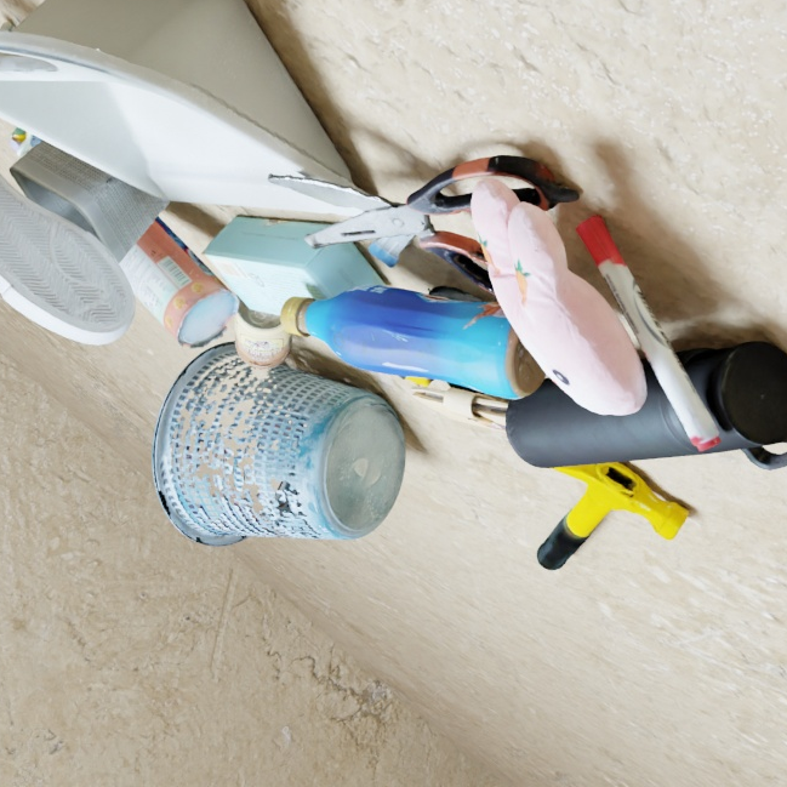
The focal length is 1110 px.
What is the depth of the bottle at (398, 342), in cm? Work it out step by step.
Endpoints: (284, 323), (543, 375)
Actual size ≈ 19.2 cm
Size in the image = √((543 − 284)² + (375 − 323)²) = 264 px
Distance = focal length × actual size / size in the image = 1110 × 19.2 / 264 = 80.7 cm
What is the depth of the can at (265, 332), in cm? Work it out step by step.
Endpoints: (240, 304), (282, 363)
Actual size ≈ 7.1 cm
Size in the image = √((282 − 240)² + (363 − 304)²) = 72 px
Distance = focal length × actual size / size in the image = 1110 × 7.1 / 72 = 109.5 cm
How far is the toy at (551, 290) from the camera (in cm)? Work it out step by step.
Endpoints: (473, 187), (631, 414)
Actual size ≈ 16.0 cm
Size in the image = √((631 − 473)² + (414 − 187)²) = 277 px
Distance = focal length × actual size / size in the image = 1110 × 16.0 / 277 = 64.1 cm
